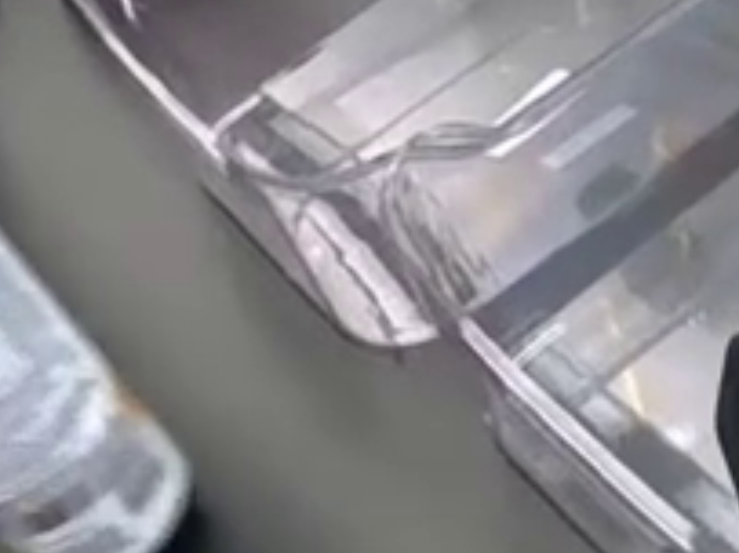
- Give me the range from the camera to pixel 467,532.
- 373 millimeters
- How far is it from pixel 20,500 over to pixel 205,289?
- 136 millimeters
- I'm checking: pixel 529,191 further than 610 millimeters from the camera? Return a boolean.
- false
- Is it pixel 20,500 or pixel 205,289 that's closer to the camera?
- pixel 20,500
- Depth comparison between pixel 285,260 and pixel 125,449: which is farther?
- pixel 285,260
